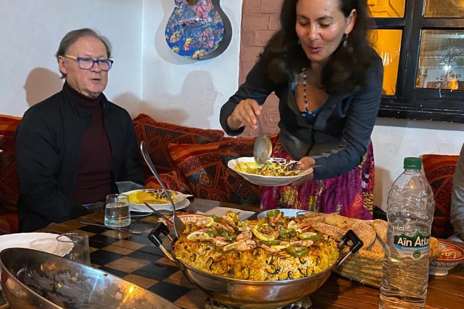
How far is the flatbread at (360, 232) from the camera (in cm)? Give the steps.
Edges: (354, 222), (373, 243)
True span ~ 7.1 cm
Apparent span = sqrt((373 - 354)**2 + (243 - 222)**2) = 28 px
Focal length ~ 440 px
Depth = focal length * true span / apparent span = 440 * 7.1 / 28 = 111.6 cm
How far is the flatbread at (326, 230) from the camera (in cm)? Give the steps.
Edges: (316, 224), (342, 236)
True span ~ 7.3 cm
Apparent span = sqrt((342 - 316)**2 + (236 - 224)**2) = 29 px
Depth = focal length * true span / apparent span = 440 * 7.3 / 29 = 110.8 cm
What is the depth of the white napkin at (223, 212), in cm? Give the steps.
Edges: (208, 210), (251, 216)
True span ~ 15.8 cm
Apparent span = sqrt((251 - 208)**2 + (216 - 210)**2) = 43 px
Depth = focal length * true span / apparent span = 440 * 15.8 / 43 = 161.7 cm
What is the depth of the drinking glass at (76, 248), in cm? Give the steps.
Edges: (57, 249), (89, 249)
True span ~ 7.6 cm
Apparent span = 89 - 57 = 32 px
Depth = focal length * true span / apparent span = 440 * 7.6 / 32 = 104.5 cm
